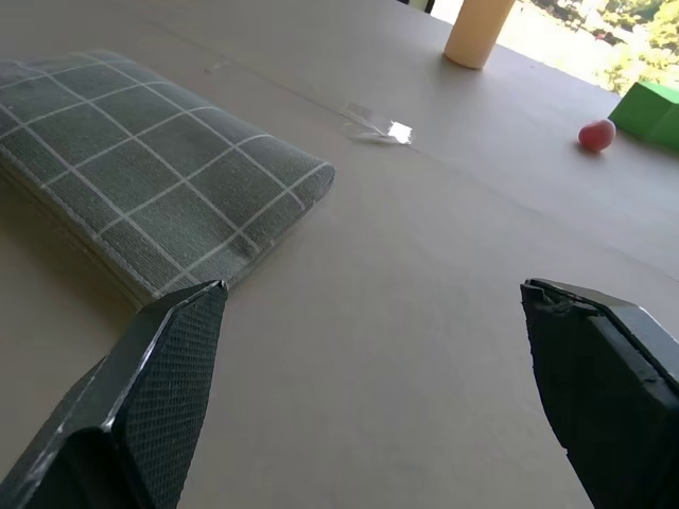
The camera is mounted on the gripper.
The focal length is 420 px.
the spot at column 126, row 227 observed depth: 20.1 cm
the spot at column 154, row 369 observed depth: 6.6 cm
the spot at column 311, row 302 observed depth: 20.6 cm
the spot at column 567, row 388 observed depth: 7.9 cm
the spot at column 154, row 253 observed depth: 19.6 cm
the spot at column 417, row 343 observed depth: 20.3 cm
